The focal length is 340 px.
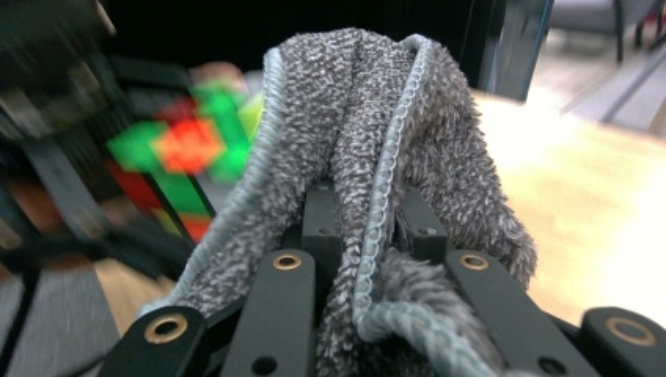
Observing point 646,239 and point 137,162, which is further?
point 646,239

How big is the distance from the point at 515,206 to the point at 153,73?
33.5cm

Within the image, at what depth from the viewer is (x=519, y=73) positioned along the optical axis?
1679 mm

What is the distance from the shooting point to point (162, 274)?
131 millimetres

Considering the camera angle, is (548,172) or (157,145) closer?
(157,145)

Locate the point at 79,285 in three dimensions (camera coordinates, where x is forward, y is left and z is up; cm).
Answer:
(109.9, 82.1, -31.5)

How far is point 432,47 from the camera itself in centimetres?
11.1

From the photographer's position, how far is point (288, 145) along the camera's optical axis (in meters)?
0.093

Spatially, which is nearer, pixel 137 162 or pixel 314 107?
pixel 314 107

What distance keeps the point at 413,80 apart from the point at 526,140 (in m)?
0.422

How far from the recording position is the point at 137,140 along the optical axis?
0.488 feet

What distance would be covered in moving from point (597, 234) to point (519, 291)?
0.319 m

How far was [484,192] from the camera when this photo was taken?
108mm

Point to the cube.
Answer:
[189, 148]

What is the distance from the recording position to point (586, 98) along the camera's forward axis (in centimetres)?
196.4

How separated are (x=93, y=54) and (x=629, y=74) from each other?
2967 mm

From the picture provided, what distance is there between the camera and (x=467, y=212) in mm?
105

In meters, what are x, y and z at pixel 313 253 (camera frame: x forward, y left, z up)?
(0.076, 0.004, -0.015)
